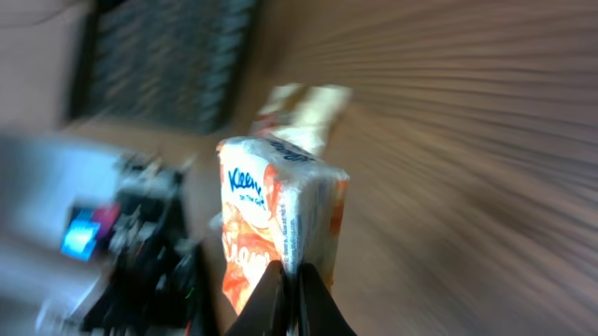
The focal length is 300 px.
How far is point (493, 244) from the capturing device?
0.492ft

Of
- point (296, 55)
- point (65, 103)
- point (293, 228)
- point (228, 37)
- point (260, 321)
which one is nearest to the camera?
point (260, 321)

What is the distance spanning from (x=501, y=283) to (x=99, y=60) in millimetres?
578

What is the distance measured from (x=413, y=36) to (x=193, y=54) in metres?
0.425

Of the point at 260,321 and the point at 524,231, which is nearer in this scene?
the point at 260,321

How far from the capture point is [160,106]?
55.0 centimetres

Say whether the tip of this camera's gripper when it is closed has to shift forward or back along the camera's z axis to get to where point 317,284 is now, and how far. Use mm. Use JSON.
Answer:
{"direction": "back", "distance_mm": 19}

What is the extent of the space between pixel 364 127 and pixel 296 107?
0.402 feet

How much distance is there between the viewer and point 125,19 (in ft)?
1.556

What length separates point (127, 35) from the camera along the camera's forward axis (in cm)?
48.4

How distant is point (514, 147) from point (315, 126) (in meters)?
0.180

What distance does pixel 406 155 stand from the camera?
0.210 metres

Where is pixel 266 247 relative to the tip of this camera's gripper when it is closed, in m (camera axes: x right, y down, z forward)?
(-0.011, -0.005, 0.015)

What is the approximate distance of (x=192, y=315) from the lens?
1.601ft

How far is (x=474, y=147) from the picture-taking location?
17.0 cm

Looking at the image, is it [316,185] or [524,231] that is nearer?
[316,185]

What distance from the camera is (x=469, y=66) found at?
185 mm

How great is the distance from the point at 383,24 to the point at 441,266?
0.206 m

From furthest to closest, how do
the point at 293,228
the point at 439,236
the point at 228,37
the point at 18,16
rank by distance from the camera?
the point at 18,16 > the point at 228,37 > the point at 439,236 > the point at 293,228

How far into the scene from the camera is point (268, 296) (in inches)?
2.72

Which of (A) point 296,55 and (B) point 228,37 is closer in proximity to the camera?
(A) point 296,55

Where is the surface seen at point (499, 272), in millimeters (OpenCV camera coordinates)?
(98, 51, 145)

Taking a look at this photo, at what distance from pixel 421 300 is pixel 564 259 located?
7.4cm

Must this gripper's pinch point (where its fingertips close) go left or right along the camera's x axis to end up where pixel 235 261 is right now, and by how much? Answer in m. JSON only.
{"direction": "left", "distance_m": 0.025}

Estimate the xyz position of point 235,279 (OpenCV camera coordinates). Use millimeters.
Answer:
(-26, 48, 129)

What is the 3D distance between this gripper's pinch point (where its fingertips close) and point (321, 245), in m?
0.013

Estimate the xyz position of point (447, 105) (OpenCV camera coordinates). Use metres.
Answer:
(0.096, -0.039, 0.192)
